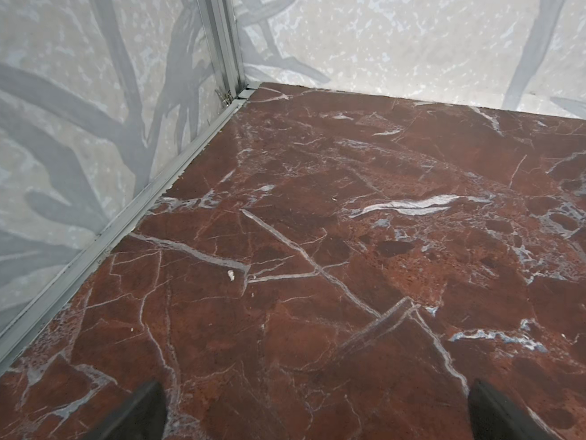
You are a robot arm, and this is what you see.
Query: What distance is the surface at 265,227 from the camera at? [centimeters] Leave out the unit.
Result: 24.6
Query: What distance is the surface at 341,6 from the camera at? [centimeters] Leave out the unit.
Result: 37.4
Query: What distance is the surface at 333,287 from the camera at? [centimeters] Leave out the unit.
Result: 20.4
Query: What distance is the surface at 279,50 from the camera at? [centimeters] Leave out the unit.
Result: 43.5
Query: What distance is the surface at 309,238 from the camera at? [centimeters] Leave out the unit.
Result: 23.5
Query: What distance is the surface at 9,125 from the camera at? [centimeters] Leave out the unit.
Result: 24.6
